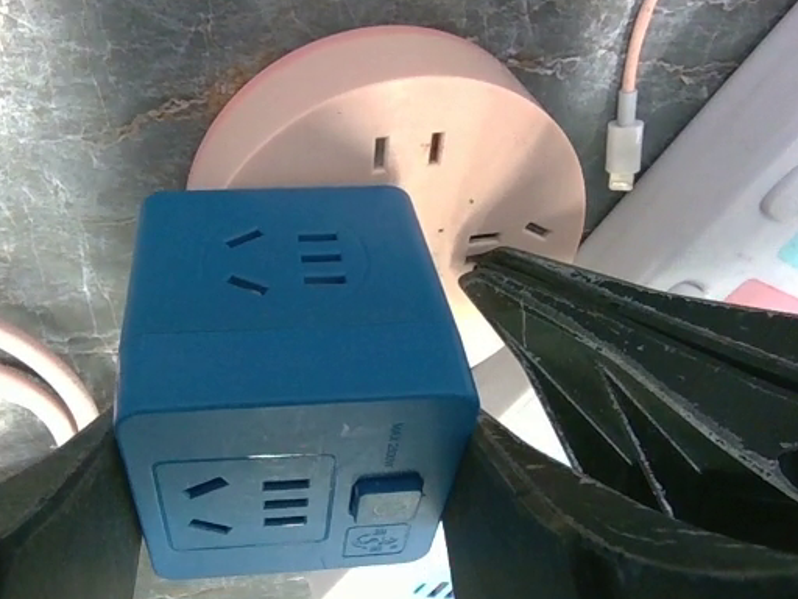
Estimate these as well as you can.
Which of the round socket or the blue cube plug leaves more empty space between itself and the bottom of the image?
the round socket
Scanning upward from the bottom edge of the image, which of the blue cube plug or the round socket do you hit first?
the blue cube plug
